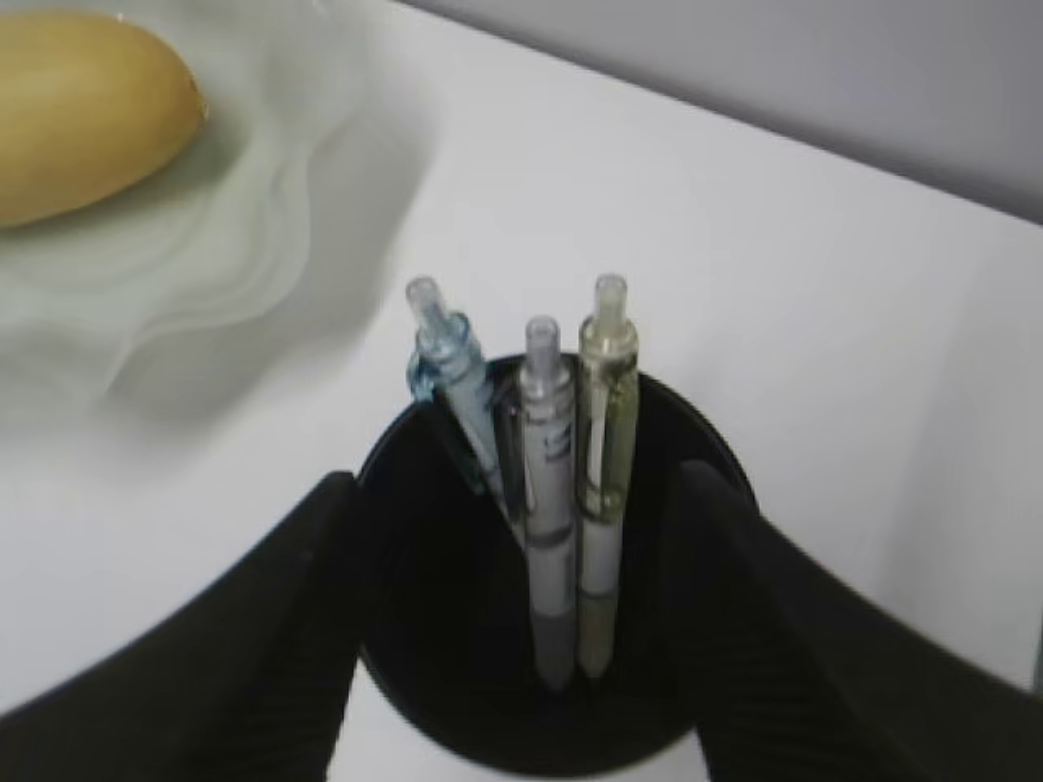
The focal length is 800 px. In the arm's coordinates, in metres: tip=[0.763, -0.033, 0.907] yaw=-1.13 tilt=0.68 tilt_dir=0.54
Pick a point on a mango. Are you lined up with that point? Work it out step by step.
Mango: at (82, 114)
Spot straight below the gripper: (532, 538)
Gap right in the image ≈ -0.139 m
Gap up in the image ≈ 0.131 m
Image right, in the arm's axes = (cos(yaw), sin(yaw)) = (cos(-1.13), sin(-1.13)) = (0.427, -0.904)
Image up, in the arm's axes = (-sin(yaw), cos(yaw)) = (0.904, 0.427)
Move = gap right · image right + gap up · image up = -0.139 · (0.427, -0.904) + 0.131 · (0.904, 0.427) = (0.059, 0.182) m
New position = tip + move = (0.763, -0.033) + (0.059, 0.182) = (0.822, 0.149) m
Distance to move = √(0.059² + 0.182²) = 0.191 m
Lined up (within 0.02 m)? 0.191 ≥ 0.02, so no
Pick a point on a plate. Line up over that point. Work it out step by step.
Plate: at (245, 245)
Spot straight below the gripper: (532, 538)
Gap right in the image ≈ -0.101 m
Gap up in the image ≈ 0.102 m
Image right, in the arm's axes = (cos(yaw), sin(yaw)) = (cos(-1.13), sin(-1.13)) = (0.427, -0.904)
Image up, in the arm's axes = (-sin(yaw), cos(yaw)) = (0.904, 0.427)
Move = gap right · image right + gap up · image up = -0.101 · (0.427, -0.904) + 0.102 · (0.904, 0.427) = (0.049, 0.135) m
New position = tip + move = (0.763, -0.033) + (0.049, 0.135) = (0.812, 0.102) m
Distance to move = √(0.049² + 0.135²) = 0.144 m
Lined up before the move (within 0.02 m)? 0.144 ≥ 0.02, so no
